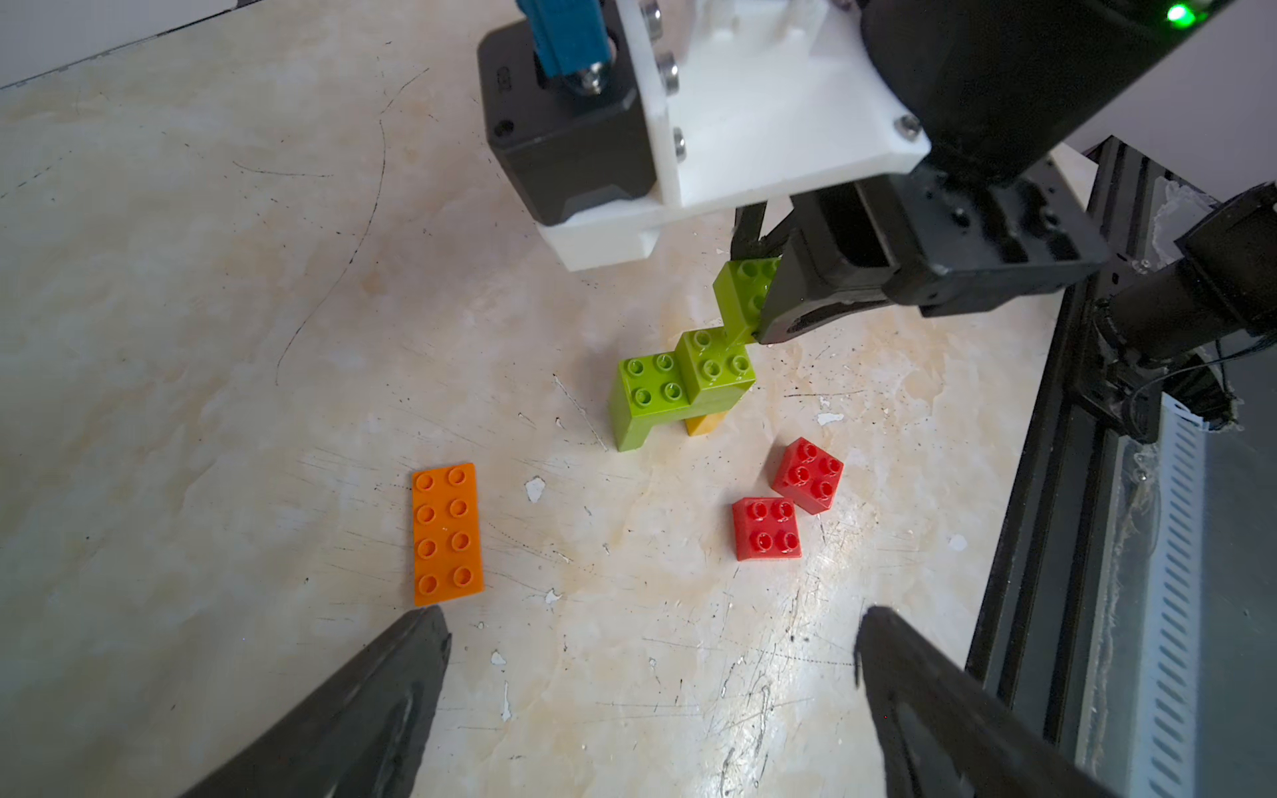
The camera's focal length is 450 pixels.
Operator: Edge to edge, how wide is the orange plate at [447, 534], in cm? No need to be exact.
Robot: approx. 3cm
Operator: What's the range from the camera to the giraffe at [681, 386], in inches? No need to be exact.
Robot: approx. 9in
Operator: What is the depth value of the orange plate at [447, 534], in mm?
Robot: approx. 232mm
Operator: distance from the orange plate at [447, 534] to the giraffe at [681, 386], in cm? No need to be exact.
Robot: approx. 14cm
